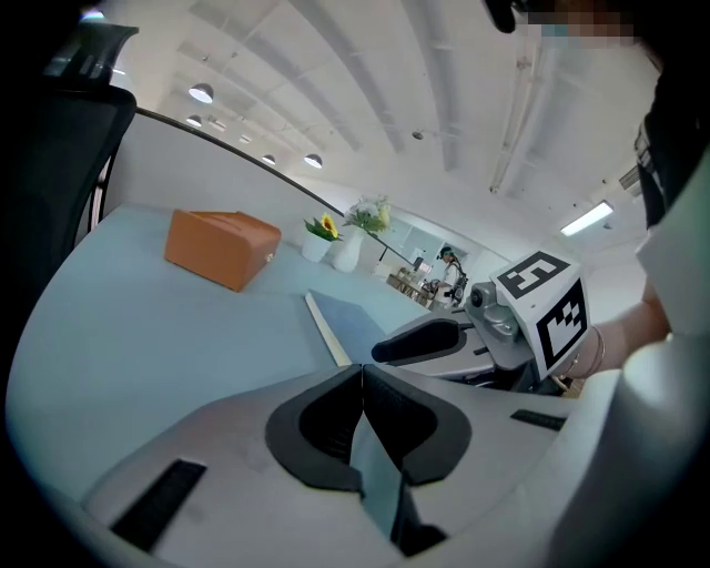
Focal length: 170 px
Input: What's the length of the vector from the surface at x=307, y=148 to the surface at x=359, y=163? A rough figure will do. Spell it out.
Output: One hundred ninety-three centimetres
Input: Guess how far the surface at x=498, y=213 is from the lens. A rough figure will do. Spell it out.
Output: Two hundred eighty-four centimetres
Input: how far behind the surface at x=472, y=198, depth-wise, is the surface at x=307, y=148? A rough figure will do. Spell it out.
Output: One hundred thirty-eight centimetres
Input: Quick one: depth of the book at x=359, y=322? A rough figure will do. Spell it out.
Output: Thirty-two centimetres
